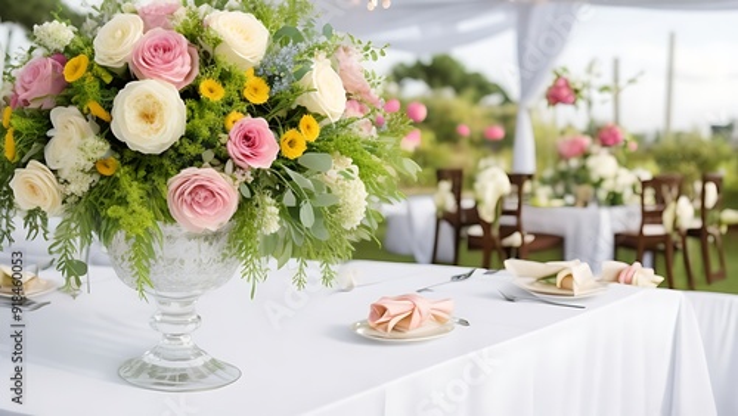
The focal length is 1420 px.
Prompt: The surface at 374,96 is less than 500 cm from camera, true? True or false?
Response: True

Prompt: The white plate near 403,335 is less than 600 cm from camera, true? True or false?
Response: True

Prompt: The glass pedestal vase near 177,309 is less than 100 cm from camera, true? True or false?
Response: False

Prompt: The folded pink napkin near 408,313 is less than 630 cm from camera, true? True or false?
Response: True

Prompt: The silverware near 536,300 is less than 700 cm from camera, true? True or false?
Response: True

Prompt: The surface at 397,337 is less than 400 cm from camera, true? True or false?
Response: True

